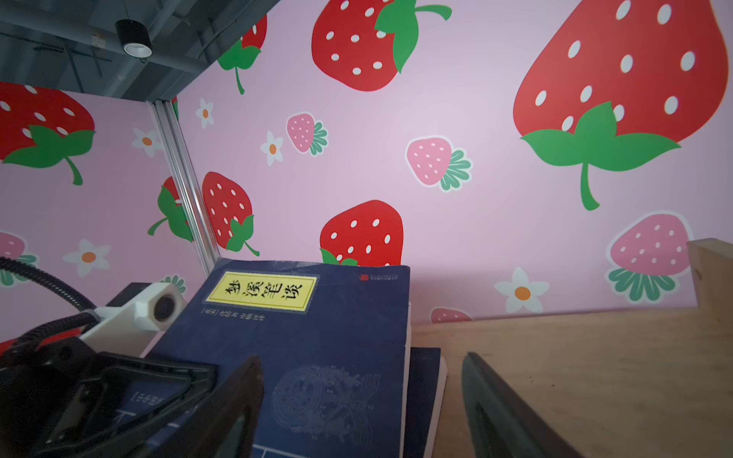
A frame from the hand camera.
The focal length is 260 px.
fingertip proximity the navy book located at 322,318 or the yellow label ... the navy book
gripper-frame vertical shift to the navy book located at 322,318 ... down: 2.2 inches
